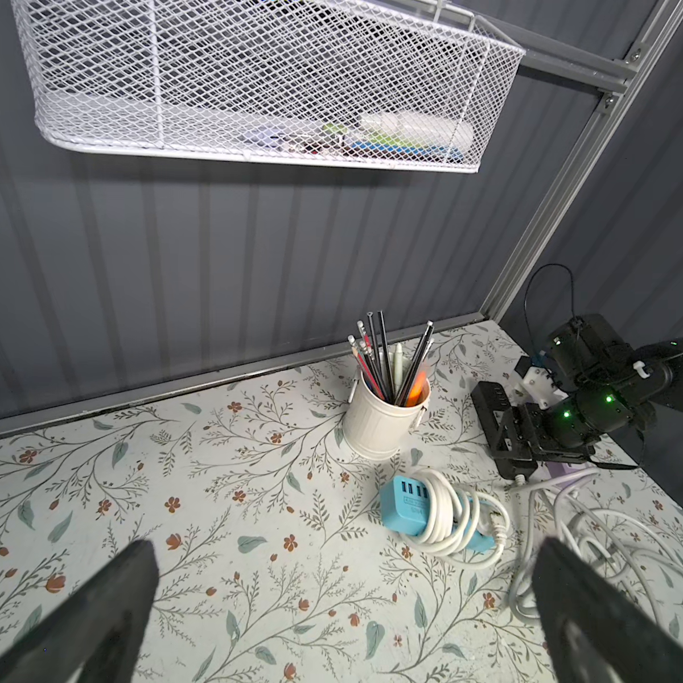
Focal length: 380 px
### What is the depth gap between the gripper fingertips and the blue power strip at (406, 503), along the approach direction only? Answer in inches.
The blue power strip at (406, 503) is 9.9 inches ahead.

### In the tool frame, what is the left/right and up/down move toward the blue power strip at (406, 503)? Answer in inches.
To line the gripper up with the blue power strip at (406, 503) in its own frame, it should move 2.9 inches right and 10.5 inches down.

